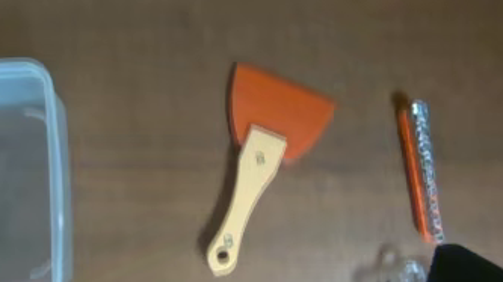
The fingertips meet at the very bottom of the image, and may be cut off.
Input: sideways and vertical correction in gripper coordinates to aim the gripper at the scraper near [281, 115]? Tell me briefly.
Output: You'd move 8.7 cm to the right and 13.6 cm down.
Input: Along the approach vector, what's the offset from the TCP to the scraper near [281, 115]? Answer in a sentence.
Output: Only counting the approach direction, the scraper near [281, 115] is forward of the fingertip plane by 32.8 cm.
